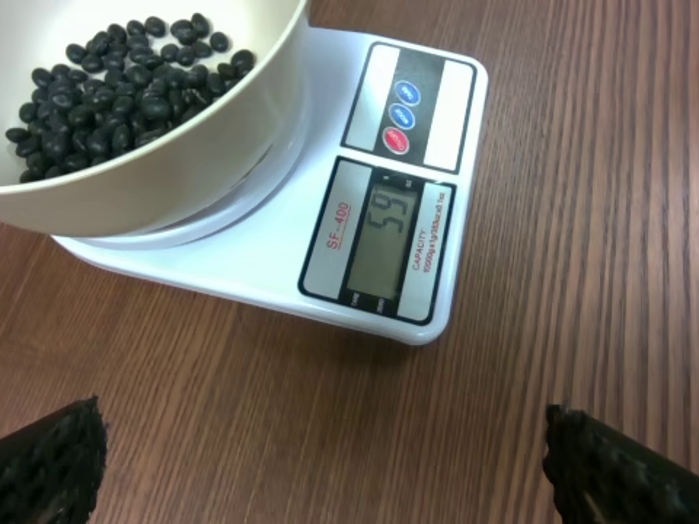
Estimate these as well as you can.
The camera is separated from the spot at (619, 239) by 0.220 metres.
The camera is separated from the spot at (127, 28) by 0.228 metres.
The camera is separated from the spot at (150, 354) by 0.207 metres.
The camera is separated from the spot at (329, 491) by 0.183 metres.
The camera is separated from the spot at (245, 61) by 0.212 metres.
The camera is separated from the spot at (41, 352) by 0.209 metres.
